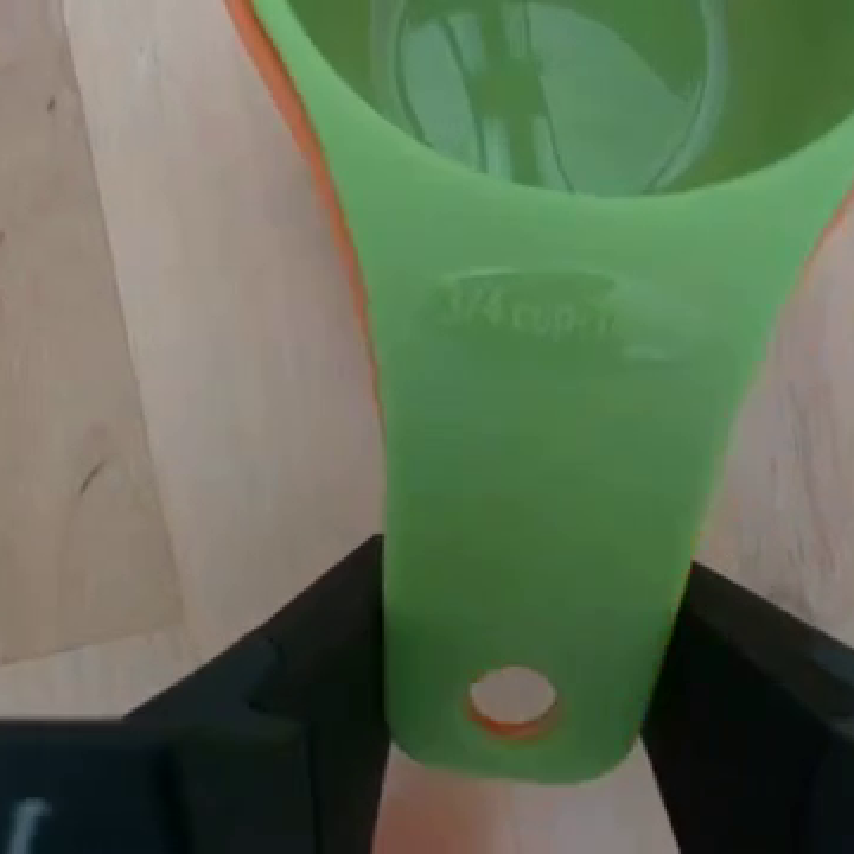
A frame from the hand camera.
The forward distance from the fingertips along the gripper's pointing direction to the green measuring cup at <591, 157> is 1.0 inches.
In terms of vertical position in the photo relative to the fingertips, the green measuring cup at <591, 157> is further up.
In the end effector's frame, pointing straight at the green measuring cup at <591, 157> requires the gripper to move up.
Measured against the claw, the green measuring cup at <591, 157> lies right.
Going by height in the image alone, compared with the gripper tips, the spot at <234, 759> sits lower.
